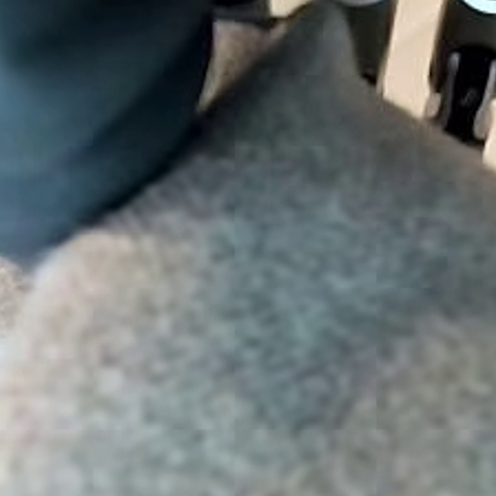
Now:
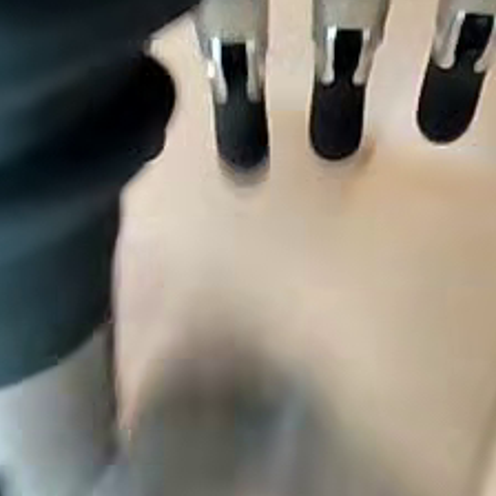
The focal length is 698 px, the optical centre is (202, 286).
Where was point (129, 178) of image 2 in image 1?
moved
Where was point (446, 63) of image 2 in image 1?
on the gripper
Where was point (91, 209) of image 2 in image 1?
on the gripper
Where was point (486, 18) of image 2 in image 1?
on the gripper
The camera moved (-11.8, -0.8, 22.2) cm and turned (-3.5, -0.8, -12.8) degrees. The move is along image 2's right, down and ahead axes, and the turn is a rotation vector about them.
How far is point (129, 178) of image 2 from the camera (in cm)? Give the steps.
In image 1: it moved, so can't triangulate
Depth by eye ≈ 9.0 cm
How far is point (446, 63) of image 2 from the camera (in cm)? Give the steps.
In image 1: it moves with the camera, so can't triangulate
Depth by eye ≈ 15.5 cm
